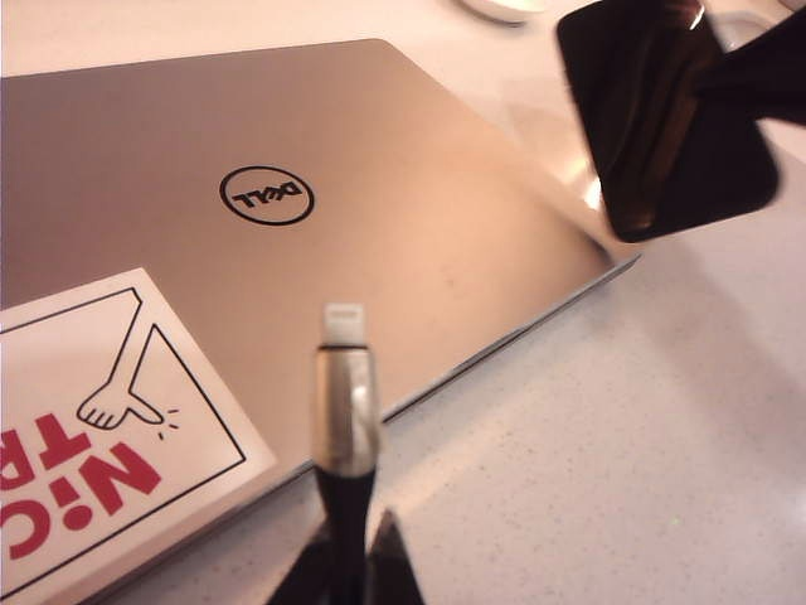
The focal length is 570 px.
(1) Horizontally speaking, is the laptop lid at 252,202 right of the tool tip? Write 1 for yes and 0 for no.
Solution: 0
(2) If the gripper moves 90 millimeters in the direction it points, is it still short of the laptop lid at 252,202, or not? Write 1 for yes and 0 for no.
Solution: 1
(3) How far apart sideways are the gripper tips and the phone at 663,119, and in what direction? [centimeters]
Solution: right: 13.7 centimeters
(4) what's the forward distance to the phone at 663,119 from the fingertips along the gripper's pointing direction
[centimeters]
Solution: 24.5 centimeters
